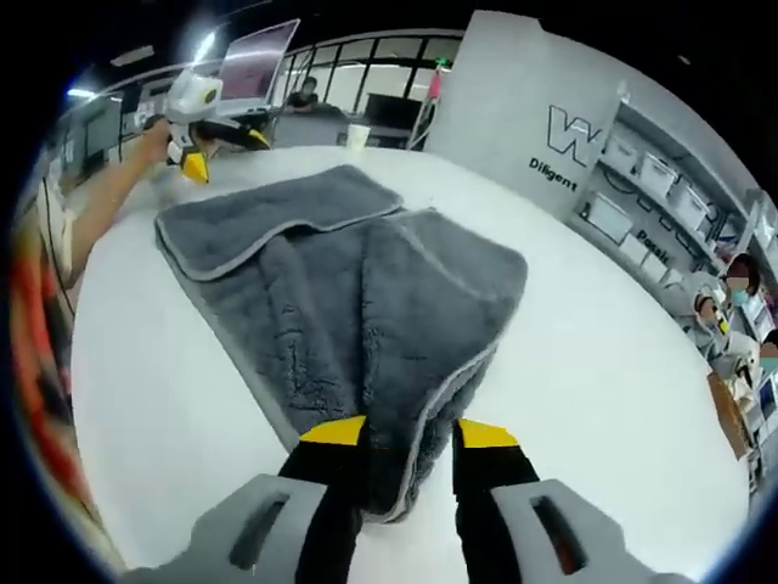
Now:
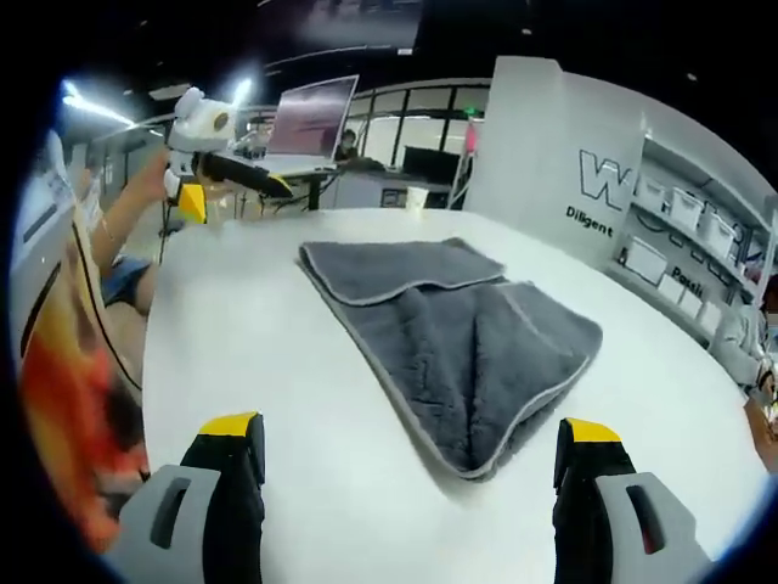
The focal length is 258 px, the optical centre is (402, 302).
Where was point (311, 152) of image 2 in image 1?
[248, 95]
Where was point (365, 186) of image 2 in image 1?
[321, 131]
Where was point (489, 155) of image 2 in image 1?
[454, 104]
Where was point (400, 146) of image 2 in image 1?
[364, 93]
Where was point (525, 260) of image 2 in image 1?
[464, 195]
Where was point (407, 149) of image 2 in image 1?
[371, 96]
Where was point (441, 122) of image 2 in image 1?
[408, 70]
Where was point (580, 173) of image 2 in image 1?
[548, 127]
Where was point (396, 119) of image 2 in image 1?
[362, 67]
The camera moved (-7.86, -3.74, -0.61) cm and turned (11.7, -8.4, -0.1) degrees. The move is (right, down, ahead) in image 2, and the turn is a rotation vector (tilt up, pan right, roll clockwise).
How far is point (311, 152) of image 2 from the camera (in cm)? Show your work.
Same point in image 1: (248, 95)
Lens distortion: too large to triangulate
Estimated depth ≈ 53.6 cm
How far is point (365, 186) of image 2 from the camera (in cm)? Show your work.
Same point in image 1: (321, 131)
Lens distortion: too large to triangulate
Estimated depth ≈ 223.1 cm
